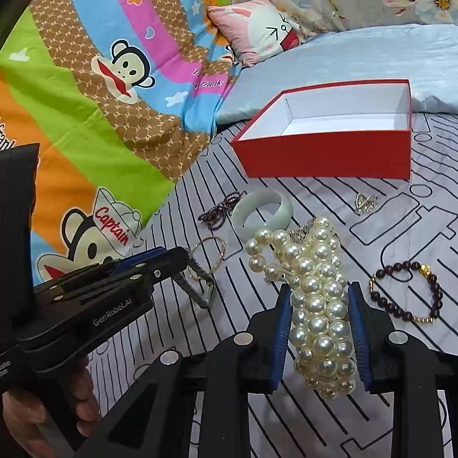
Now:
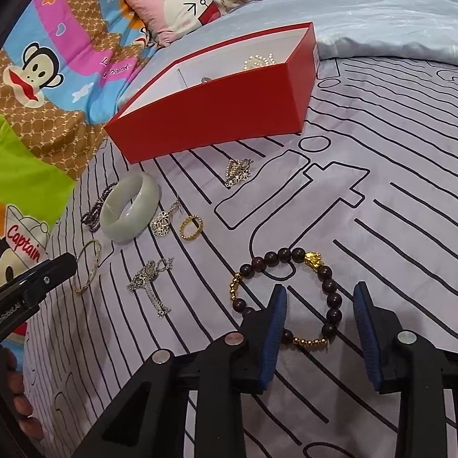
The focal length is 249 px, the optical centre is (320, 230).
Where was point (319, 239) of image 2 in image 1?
[428, 257]
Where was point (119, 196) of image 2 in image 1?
[247, 205]
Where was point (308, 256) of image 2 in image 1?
[422, 267]
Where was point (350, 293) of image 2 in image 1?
[447, 292]
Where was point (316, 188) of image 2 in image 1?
[424, 224]
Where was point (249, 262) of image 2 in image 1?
[382, 268]
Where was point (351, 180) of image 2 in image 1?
[447, 220]
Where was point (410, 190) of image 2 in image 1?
out of view
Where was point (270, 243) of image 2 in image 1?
[395, 257]
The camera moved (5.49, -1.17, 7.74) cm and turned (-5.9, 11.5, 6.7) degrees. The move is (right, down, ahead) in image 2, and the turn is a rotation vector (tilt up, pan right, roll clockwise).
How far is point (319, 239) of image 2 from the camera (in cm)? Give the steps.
In image 1: (428, 257)
Lens distortion: too large to triangulate
Depth ≈ 14.7 cm
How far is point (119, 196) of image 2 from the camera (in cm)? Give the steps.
In image 1: (247, 205)
Lens distortion: too large to triangulate
Depth ≈ 19.1 cm
